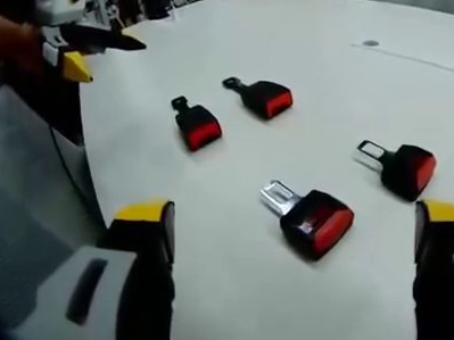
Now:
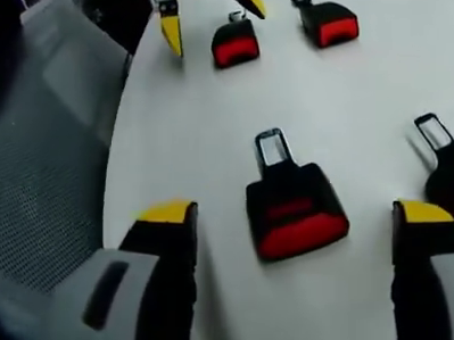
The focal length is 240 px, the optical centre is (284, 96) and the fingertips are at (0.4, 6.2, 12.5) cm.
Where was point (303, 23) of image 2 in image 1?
[245, 102]
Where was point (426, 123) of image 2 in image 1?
[364, 146]
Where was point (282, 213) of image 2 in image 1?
[314, 222]
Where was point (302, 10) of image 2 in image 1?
[239, 92]
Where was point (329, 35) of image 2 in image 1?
[273, 108]
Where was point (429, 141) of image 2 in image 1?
[371, 155]
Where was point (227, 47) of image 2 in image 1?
[196, 132]
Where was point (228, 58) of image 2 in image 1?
[199, 141]
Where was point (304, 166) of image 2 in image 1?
[308, 194]
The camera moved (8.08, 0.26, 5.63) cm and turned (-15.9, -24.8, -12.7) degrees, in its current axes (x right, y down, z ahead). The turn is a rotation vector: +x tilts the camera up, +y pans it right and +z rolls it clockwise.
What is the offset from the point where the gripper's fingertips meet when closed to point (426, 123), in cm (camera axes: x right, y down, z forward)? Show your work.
In image 1: (364, 146)
Lens distortion: too large to triangulate
Estimated depth ≈ 14.7 cm
Right of the camera ≈ 9.9 cm
Down from the camera ≈ 1.9 cm
From the fingertips = (right, down, depth) − fingertips = (9.9, 1.9, 14.7) − (0.4, 6.2, 12.5) = (9.5, -4.3, 2.2) cm
Is that point where the fingertips would close? no
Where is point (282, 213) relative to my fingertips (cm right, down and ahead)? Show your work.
In image 1: (314, 222)
Lens distortion: noticeable, but triangulation still works here
Corrected for the turn = (314, 222) rotated by (15.9, 24.8, 12.7) degrees = (399, 171)
Shift in x = 399 − 282 = 117 px
Pixels from centre = 399 − 284 = 115 px
Depth = (focal length × move right − pixels from centre × move ahead) / shift = (240 × 8.08 − 115 × 5.63) / 117 = (1939.2 − 647.45) / 117 = 1291.75 / 117 = 11.0 cm
Right of the camera ≈ -0.1 cm
Down from the camera ≈ 5.9 cm
From the fingertips = (right, down, depth) − fingertips = (-0.1, 5.9, 11.0) − (0.4, 6.2, 12.5) = (-0.5, -0.3, -1.5) cm
Is that point where the fingertips would close? yes
